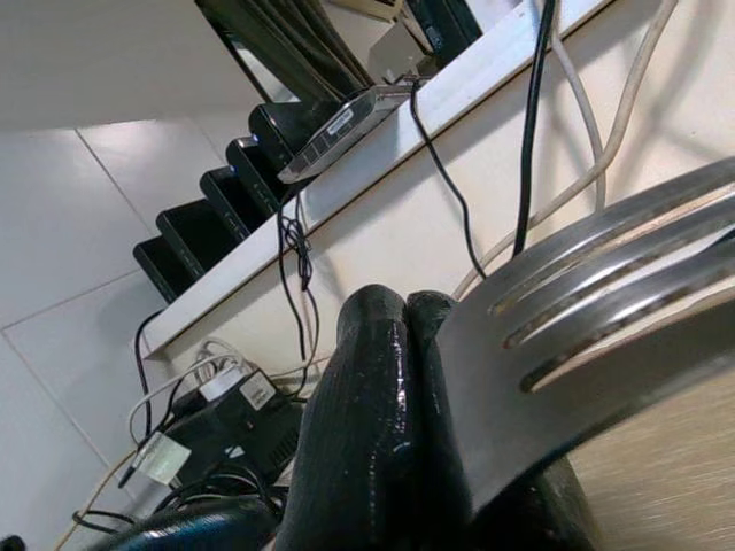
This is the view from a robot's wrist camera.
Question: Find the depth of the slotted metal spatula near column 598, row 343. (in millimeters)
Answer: 64

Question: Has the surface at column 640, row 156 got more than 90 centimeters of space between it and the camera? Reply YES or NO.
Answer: NO

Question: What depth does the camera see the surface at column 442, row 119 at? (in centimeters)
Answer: 38.4

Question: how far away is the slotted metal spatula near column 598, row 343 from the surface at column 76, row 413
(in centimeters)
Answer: 73.4

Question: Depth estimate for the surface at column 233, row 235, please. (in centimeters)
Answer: 62.5

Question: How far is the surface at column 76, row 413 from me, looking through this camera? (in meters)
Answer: 0.624

